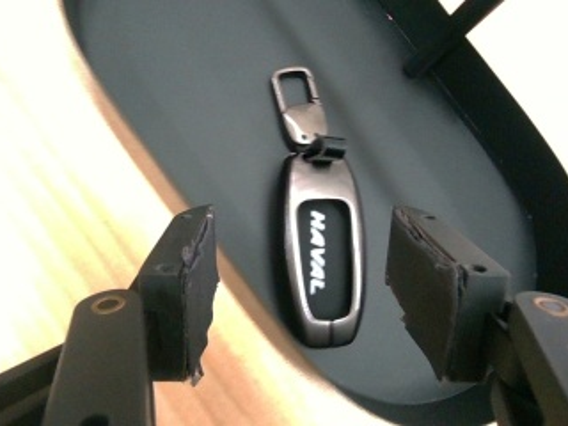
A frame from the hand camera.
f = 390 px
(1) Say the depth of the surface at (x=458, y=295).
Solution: about 73 mm
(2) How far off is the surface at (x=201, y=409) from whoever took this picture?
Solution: about 166 mm
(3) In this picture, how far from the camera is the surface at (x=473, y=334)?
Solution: about 74 mm
